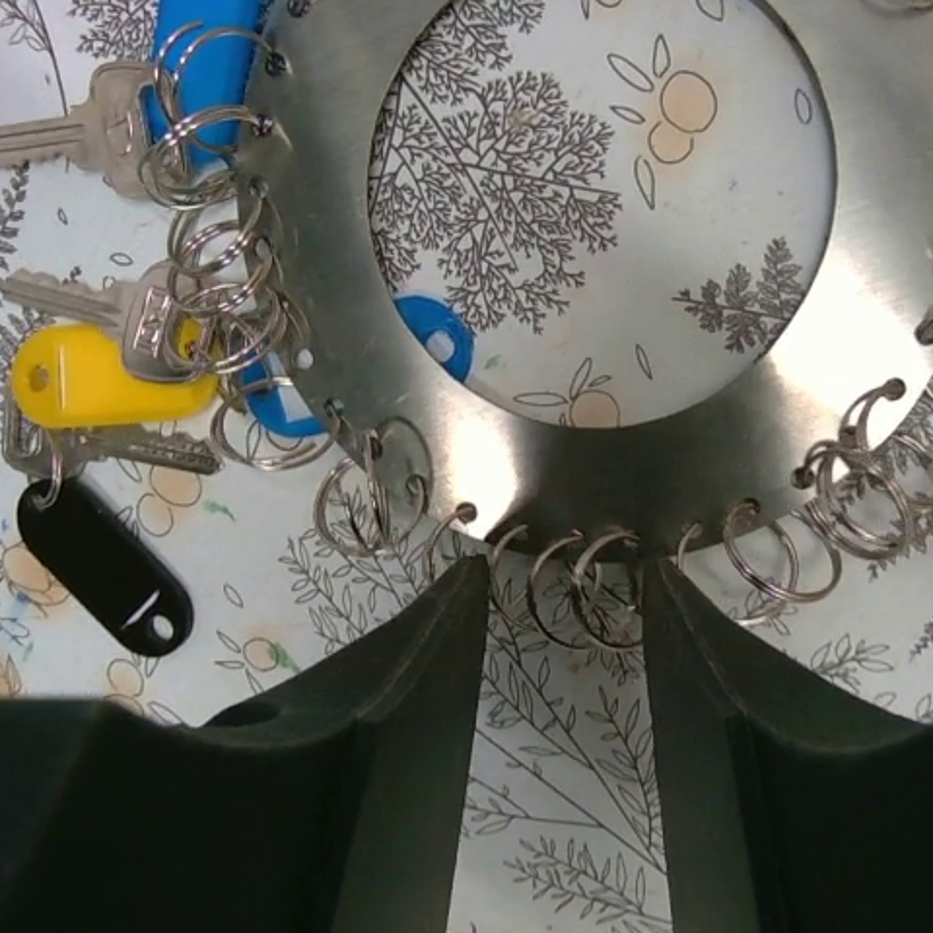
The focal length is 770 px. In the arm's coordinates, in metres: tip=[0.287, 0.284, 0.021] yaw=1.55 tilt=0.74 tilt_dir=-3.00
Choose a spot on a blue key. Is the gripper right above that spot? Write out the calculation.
Blue key: pixel (212, 47)
Where the gripper would land: (567, 565)
Offset right in the image ≈ -0.067 m
Offset up in the image ≈ 0.101 m
Image right, in the arm's axes = (cos(yaw), sin(yaw)) = (cos(1.55), sin(1.55)) = (0.021, 1.000)
Image up, in the arm's axes = (-sin(yaw), cos(yaw)) = (-1.000, 0.021)
Move = offset right × image right + offset up × image up = -0.067 × (0.021, 1.000) + 0.101 × (-1.000, 0.021) = (-0.102, -0.065) m
New position = tip + move = (0.287, 0.284) + (-0.102, -0.065) = (0.185, 0.219) m
Distance to move = √((-0.102)² + (-0.065)²) = 0.121 m
Lined up (within 0.02 m)? 0.121 ≥ 0.02, so no
